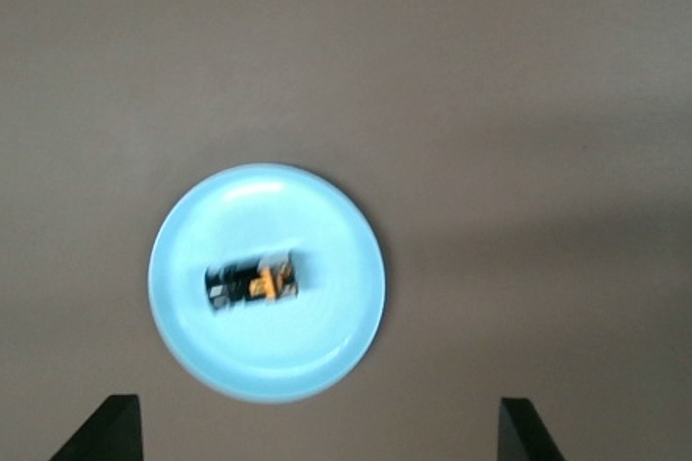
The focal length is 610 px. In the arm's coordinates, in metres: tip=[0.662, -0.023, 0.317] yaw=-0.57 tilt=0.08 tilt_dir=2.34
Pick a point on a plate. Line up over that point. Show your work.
Plate: pixel (323, 344)
Going straight down, the gripper lands at: (375, 254)
Offset right in the picture ≈ -0.043 m
Offset up in the picture ≈ -0.073 m
Picture right, in the arm's axes = (cos(yaw), sin(yaw)) = (cos(-0.57), sin(-0.57)) = (0.842, -0.540)
Picture up, in the arm's axes = (-sin(yaw), cos(yaw)) = (0.540, 0.842)
Move = offset right × picture right + offset up × picture up = -0.043 × (0.842, -0.540) + (-0.073) × (0.540, 0.842) = (-0.076, -0.038) m
Goal = tip + move = (0.662, -0.023) + (-0.076, -0.038) = (0.586, -0.061) m
Distance to move = √((-0.076)² + (-0.038)²) = 0.085 m
Lined up before moving (within 0.02 m)? 0.085 ≥ 0.02, so no
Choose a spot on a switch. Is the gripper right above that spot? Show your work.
Switch: pixel (252, 283)
Going straight down, the gripper lands at: (375, 254)
Offset right in the picture ≈ -0.090 m
Offset up in the picture ≈ -0.017 m
Picture right, in the arm's axes = (cos(yaw), sin(yaw)) = (cos(-0.57), sin(-0.57)) = (0.842, -0.540)
Picture up, in the arm's axes = (-sin(yaw), cos(yaw)) = (0.540, 0.842)
Move = offset right × picture right + offset up × picture up = -0.090 × (0.842, -0.540) + (-0.017) × (0.540, 0.842) = (-0.085, 0.034) m
Goal = tip + move = (0.662, -0.023) + (-0.085, 0.034) = (0.577, 0.011) m
Distance to move = √((-0.085)² + 0.034²) = 0.092 m
Lined up (within 0.02 m)? 0.092 ≥ 0.02, so no
